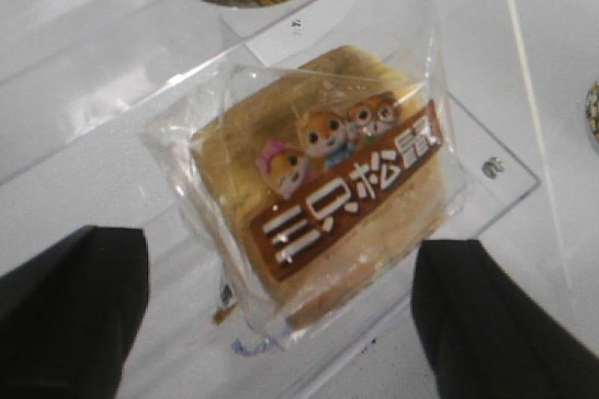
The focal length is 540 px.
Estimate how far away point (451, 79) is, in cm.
38.2
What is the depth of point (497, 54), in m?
0.393
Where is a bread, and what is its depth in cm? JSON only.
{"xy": [246, 151], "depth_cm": 15.5}
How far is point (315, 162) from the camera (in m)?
0.152
